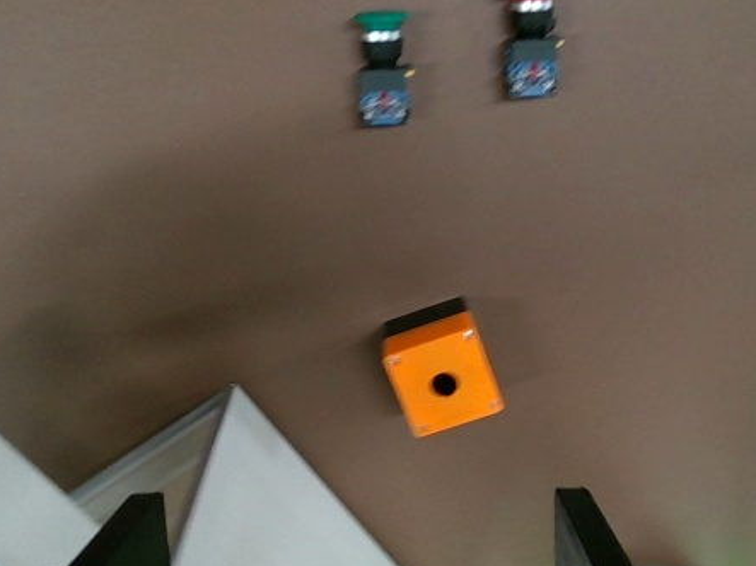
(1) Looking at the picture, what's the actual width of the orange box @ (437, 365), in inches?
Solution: It measures about 3.0 inches.
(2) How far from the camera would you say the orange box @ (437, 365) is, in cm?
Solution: Estimated at 50.2 centimeters.
